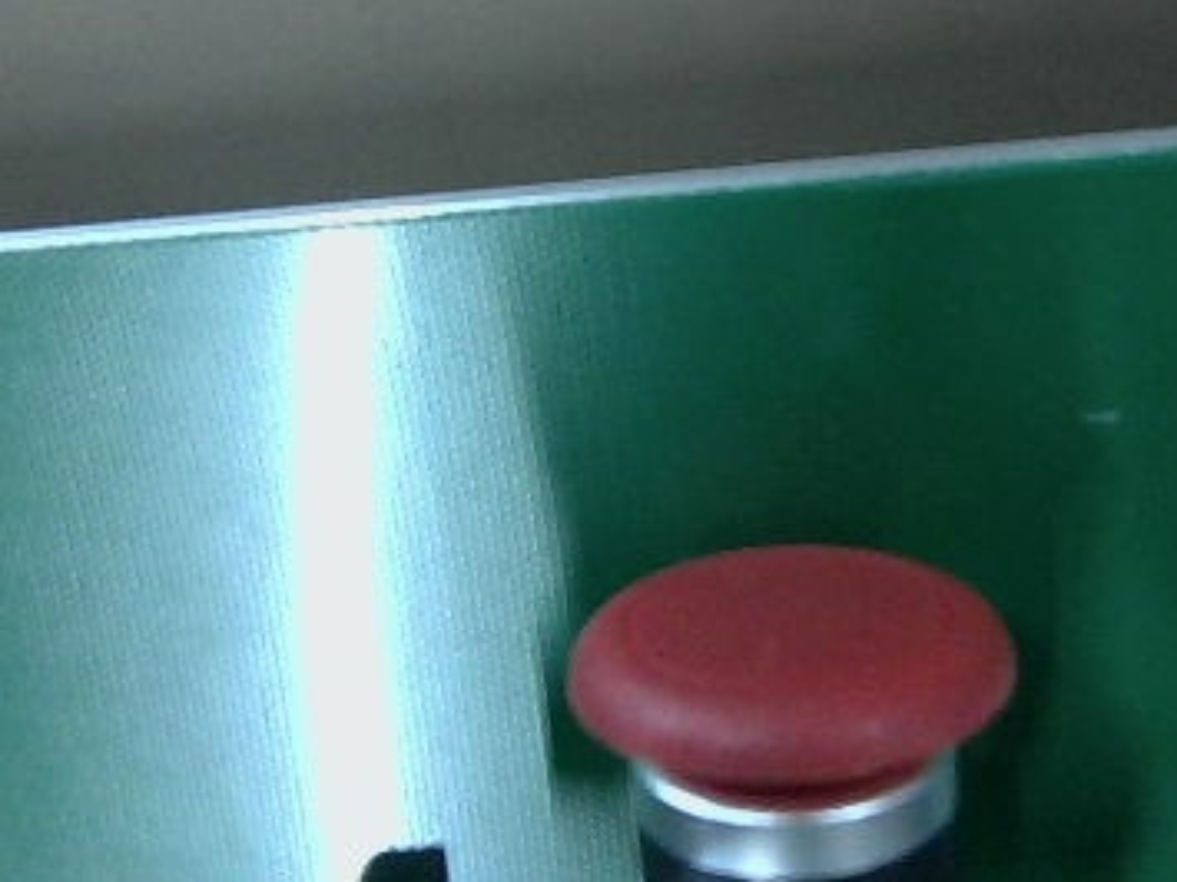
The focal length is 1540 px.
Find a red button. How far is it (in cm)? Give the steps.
Pixel: (784, 678)
Edges: (571, 678), (1012, 678)
Apparent size = 1012 - 571 = 441 px
Real size: about 4.1 cm
Distance from the camera = focal length * real size / apparent size = 1540 * 4.1 / 441 = 14.3 cm
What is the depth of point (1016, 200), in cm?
14.7
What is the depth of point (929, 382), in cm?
15.2
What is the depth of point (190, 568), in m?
0.165
